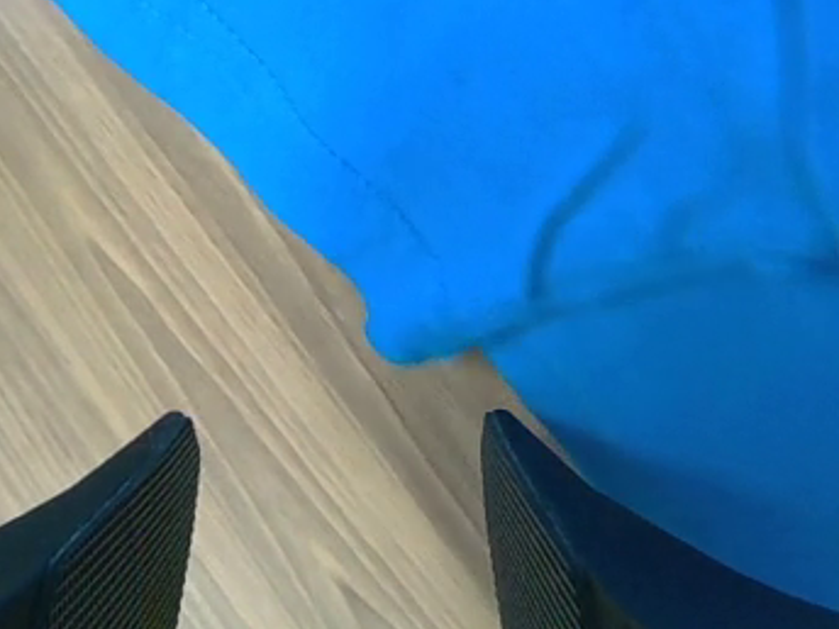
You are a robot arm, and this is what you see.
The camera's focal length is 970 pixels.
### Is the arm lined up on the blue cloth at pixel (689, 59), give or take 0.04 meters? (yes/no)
No.

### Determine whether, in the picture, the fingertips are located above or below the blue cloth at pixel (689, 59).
Below.

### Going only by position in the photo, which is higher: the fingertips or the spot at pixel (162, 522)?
The fingertips.

